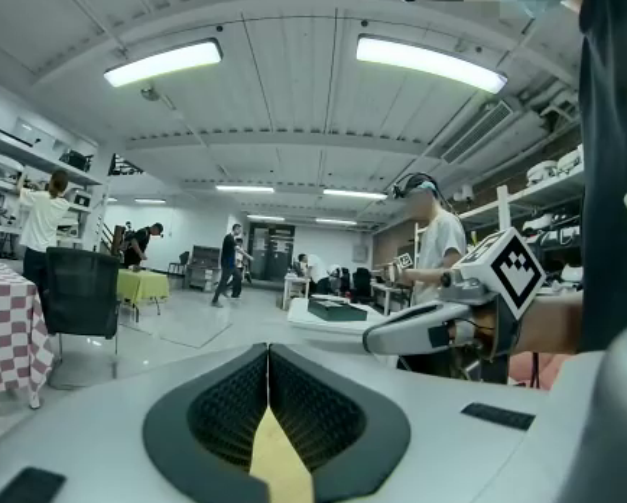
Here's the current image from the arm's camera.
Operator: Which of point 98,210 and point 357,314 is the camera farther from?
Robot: point 98,210
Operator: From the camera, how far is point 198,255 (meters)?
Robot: approximately 4.86 m
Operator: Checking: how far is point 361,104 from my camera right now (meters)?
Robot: approximately 2.35 m
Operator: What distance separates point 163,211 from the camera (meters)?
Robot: approximately 4.68 m
